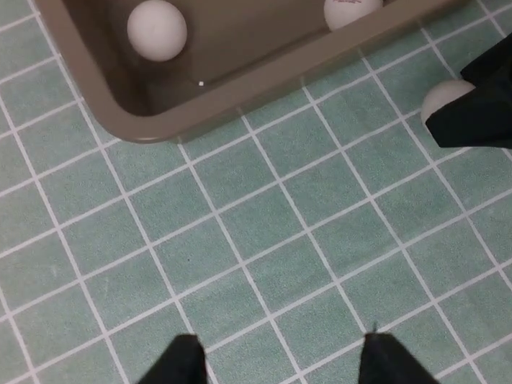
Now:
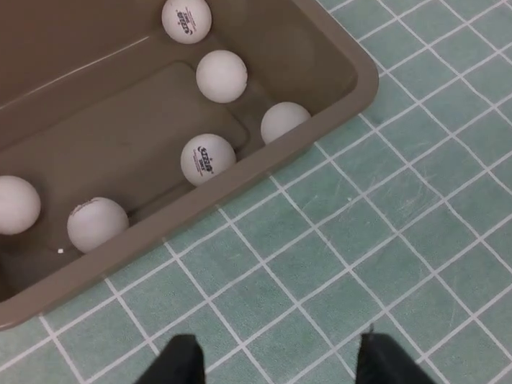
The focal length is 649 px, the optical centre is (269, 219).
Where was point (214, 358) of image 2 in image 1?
[342, 206]
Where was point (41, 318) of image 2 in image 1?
[180, 146]
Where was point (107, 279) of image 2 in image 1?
[244, 117]
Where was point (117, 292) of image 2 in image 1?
[253, 130]
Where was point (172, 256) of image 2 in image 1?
[309, 102]
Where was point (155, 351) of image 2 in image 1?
[284, 192]
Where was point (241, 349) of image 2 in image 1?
[369, 201]
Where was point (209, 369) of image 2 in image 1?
[336, 216]
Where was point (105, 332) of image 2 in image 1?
[238, 167]
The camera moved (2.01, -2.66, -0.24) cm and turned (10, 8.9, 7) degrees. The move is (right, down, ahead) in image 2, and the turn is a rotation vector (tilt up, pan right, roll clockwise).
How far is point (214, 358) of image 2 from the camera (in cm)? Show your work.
In image 1: (342, 206)
Lens distortion: small
Corrected for the turn = (342, 206) rotated by (-10, -8.9, -7) degrees = (246, 317)
Parallax in y = 317 − 358 = -41 px
Pixels from centre = 317 − 219 = 98 px
Depth = (focal length × move down − pixels from centre × move ahead) / parallax = (649 × (-2.66) − 98 × (-0.24)) / (-41) = (-1726.34 − (-23.52)) / (-41) = -1702.82 / (-41) = 41.5 cm
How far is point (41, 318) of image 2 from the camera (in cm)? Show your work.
In image 1: (180, 146)
Lens distortion: small
Corrected for the turn = (180, 146) rotated by (-10, -8.9, -7) degrees = (73, 277)
Parallax in y = 277 − 318 = -41 px
Pixels from centre = 277 − 219 = 58 px
Depth = (focal length × move down − pixels from centre × move ahead) / parallax = (649 × (-2.66) − 58 × (-0.24)) / (-41) = (-1726.34 − (-13.92)) / (-41) = -1712.42 / (-41) = 41.8 cm
